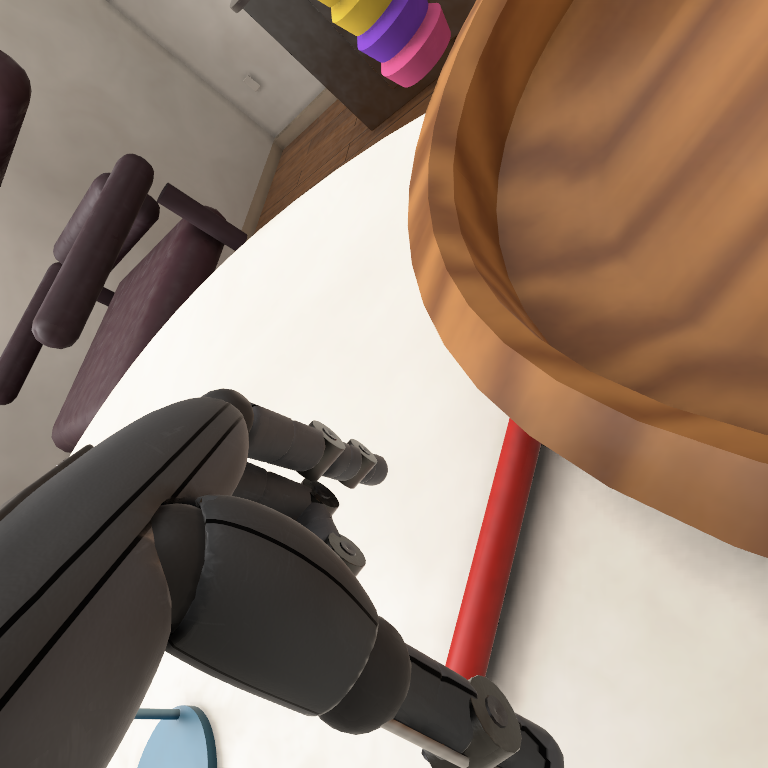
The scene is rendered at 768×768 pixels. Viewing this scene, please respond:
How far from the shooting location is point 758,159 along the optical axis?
18.7cm

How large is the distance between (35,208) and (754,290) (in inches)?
113.87

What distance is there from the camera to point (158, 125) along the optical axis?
2861mm

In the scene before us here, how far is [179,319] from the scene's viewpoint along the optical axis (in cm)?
77.0

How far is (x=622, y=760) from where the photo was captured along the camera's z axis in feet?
0.53

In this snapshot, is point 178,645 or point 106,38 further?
point 106,38

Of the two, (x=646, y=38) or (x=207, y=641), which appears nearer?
(x=207, y=641)

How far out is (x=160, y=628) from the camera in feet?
0.21

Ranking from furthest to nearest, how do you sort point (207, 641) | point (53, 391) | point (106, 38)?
point (106, 38) > point (53, 391) > point (207, 641)

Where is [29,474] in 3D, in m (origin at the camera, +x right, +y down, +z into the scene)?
(-1.490, 0.380, 2.143)

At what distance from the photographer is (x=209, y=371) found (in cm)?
58.1

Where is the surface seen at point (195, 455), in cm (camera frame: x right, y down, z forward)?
(-3.3, 1.3, 9.0)

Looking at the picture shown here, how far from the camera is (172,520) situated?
75mm

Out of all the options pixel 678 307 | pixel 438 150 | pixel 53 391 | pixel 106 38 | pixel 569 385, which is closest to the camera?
pixel 569 385

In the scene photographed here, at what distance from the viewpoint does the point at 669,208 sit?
20.4 centimetres

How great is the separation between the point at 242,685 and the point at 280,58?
3.47 metres

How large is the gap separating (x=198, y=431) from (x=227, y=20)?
343.5cm

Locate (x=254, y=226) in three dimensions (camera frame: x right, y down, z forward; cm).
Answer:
(-80.8, -98.3, 318.2)

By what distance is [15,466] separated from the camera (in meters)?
2.12

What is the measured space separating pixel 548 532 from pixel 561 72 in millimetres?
225

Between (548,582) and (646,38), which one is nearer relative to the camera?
(548,582)

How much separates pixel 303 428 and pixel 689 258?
156 mm

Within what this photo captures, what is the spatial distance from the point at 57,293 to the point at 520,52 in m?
1.14
